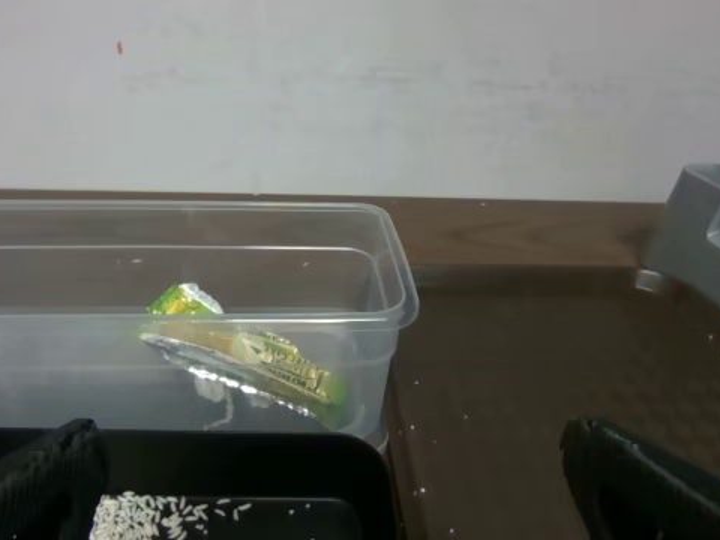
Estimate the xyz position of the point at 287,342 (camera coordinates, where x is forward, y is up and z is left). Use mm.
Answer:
(234, -35, 35)

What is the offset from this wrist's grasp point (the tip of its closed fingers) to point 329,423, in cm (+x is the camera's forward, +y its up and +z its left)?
(18.6, -5.5, 1.2)

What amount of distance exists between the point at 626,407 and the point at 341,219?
9.07 inches

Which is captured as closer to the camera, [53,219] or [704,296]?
[53,219]

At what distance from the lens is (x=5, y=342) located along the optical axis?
8.71 inches

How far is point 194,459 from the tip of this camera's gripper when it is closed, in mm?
190

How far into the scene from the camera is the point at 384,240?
0.304 meters

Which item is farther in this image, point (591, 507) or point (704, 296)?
point (704, 296)

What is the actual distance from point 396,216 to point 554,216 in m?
0.193

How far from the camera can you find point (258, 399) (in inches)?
10.27

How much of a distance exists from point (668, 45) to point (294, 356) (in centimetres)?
58.5

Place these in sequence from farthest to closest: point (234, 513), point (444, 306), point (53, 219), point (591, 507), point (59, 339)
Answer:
1. point (444, 306)
2. point (53, 219)
3. point (234, 513)
4. point (59, 339)
5. point (591, 507)

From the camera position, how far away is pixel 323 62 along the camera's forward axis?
1.773ft

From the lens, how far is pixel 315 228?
342 mm

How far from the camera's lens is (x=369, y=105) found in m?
0.570

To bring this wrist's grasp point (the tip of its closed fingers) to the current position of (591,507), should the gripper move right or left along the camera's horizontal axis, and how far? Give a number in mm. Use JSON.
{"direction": "right", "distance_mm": 47}

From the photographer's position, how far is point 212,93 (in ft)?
1.786

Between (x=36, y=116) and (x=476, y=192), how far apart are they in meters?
0.537

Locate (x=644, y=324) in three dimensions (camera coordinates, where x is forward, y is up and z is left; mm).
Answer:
(418, -46, -236)

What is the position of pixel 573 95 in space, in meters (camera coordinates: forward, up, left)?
(0.586, 0.206, -0.251)

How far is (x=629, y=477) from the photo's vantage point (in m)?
0.076

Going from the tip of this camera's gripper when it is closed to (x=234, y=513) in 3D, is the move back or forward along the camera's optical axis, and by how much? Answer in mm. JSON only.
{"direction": "forward", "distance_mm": 154}

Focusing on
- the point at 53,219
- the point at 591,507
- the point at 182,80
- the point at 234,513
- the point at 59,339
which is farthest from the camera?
the point at 182,80

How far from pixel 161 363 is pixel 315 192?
16.24 inches

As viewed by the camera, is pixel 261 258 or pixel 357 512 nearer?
pixel 357 512

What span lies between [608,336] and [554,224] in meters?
0.214

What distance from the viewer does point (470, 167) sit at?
0.620 meters
